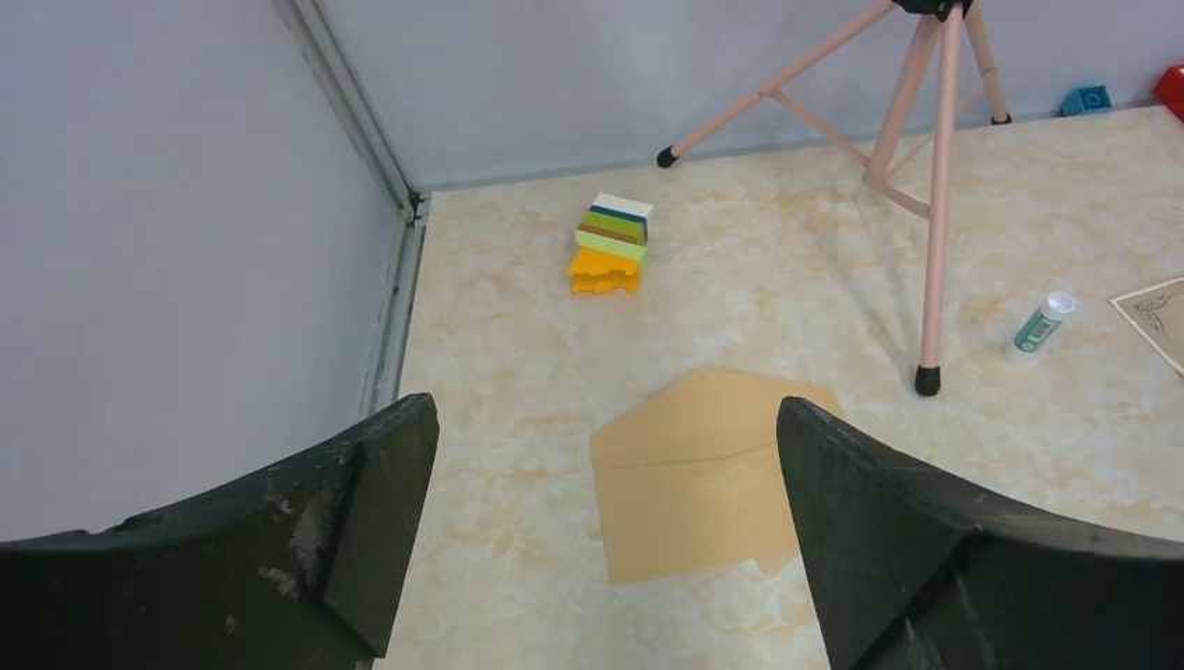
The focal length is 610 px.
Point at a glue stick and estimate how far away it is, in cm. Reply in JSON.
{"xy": [1050, 314], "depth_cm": 46.8}
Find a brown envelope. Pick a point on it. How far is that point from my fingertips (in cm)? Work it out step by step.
Where the fingertips would meet: pixel (601, 413), depth ≈ 14.9 cm
Brown envelope: pixel (684, 457), depth ≈ 51.4 cm
Forward = object depth − fingertip depth = 51.4 − 14.9 = 36.5 cm
Right of the fingertips ≈ 7.1 cm
Down from the fingertips ≈ 8.5 cm
Total distance = √(forward² + right² + down²) = √(36.5² + 7.1² + 8.5²) = 38.1 cm
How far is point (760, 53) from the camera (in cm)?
65.3
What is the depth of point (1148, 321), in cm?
53.2
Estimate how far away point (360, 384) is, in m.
0.64
